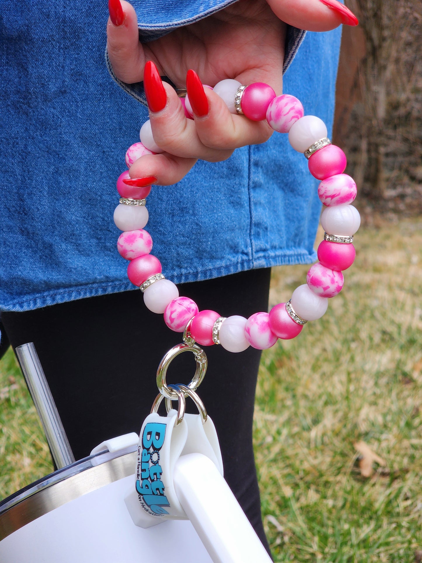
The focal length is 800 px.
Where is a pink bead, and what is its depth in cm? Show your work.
Location: (284, 112)
Opposite edges: (272, 128), (295, 98)
Size in pixels = sqrt((295 - 272)^2 + (128 - 98)^2) = 38 px
Physical size ≈ 1.6 cm
Depth = focal length * physical size / size in pixels = 800 * 1.6 / 38 = 33.7 cm
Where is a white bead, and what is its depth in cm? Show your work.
Location: (308, 303)
Opposite edges: (293, 292), (322, 315)
Size in pixels = sqrt((322 - 293)^2 + (315 - 292)^2) = 37 px
Physical size ≈ 1.6 cm
Depth = focal length * physical size / size in pixels = 800 * 1.6 / 37 = 34.6 cm
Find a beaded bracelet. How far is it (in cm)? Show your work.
Location: (328, 248)
Opposite edges: (179, 331), (319, 120)
Size in pixels = sqrt((319 - 179)^2 + (331 - 120)^2) = 253 px
Physical size ≈ 10.6 cm
Depth = focal length * physical size / size in pixels = 800 * 10.6 / 253 = 33.5 cm
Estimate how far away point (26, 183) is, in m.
0.39
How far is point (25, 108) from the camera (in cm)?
37.5
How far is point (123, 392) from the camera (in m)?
0.43
